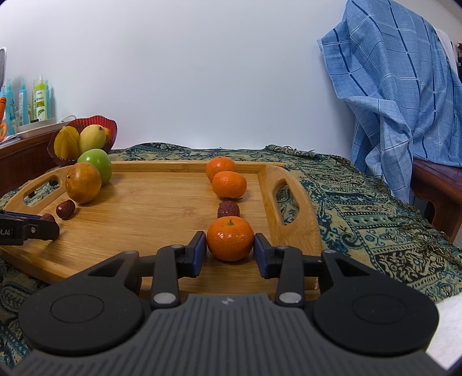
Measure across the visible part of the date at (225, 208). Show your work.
Physical size ~ 2.0 cm
Opposite edges: (217, 209), (239, 208)
Size in pixels = sqrt((239 - 217)**2 + (209 - 208)**2) = 22 px
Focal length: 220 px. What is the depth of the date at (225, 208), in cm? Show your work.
Distance from the camera = focal length * physical size / size in pixels = 220 * 2.0 / 22 = 20.0 cm
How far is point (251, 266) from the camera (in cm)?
15.2
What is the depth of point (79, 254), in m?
0.154
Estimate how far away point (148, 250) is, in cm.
17.0
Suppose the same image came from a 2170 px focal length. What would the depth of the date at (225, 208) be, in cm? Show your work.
Distance from the camera = focal length * physical size / size in pixels = 2170 * 2.0 / 22 = 197.3 cm
